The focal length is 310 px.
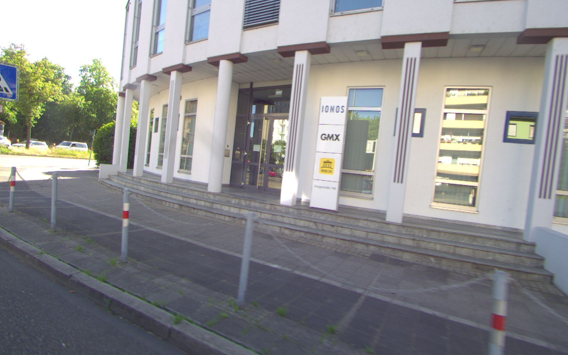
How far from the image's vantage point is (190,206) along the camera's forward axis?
8.06 meters

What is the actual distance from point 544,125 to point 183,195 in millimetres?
8191

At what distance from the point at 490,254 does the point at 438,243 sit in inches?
32.7

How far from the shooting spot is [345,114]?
22.2ft

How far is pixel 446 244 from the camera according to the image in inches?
217

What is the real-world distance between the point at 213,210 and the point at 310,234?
280cm

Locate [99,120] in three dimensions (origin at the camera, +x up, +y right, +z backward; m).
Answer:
(10.90, -36.95, -61.98)

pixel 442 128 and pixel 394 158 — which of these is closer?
pixel 394 158

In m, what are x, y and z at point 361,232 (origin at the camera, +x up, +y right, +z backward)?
(-1.04, 1.51, -6.10)

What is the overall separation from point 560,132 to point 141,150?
11.9 metres

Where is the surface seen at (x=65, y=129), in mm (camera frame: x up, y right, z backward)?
(8687, -40729, -57626)

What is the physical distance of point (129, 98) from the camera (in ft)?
43.9

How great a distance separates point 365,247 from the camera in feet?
18.8

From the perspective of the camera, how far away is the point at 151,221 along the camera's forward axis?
6.68 m

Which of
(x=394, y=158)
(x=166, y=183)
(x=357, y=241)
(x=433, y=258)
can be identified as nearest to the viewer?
(x=433, y=258)

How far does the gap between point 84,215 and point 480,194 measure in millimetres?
8751

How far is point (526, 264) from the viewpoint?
5.17m

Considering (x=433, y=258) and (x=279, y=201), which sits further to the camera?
(x=279, y=201)

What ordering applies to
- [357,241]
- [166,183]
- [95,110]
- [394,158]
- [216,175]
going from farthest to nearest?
[95,110] → [166,183] → [216,175] → [394,158] → [357,241]

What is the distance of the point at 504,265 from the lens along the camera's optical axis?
5.10 metres

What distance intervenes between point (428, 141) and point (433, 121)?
445 mm

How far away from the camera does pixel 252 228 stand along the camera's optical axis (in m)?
6.76

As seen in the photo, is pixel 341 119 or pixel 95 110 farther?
pixel 95 110
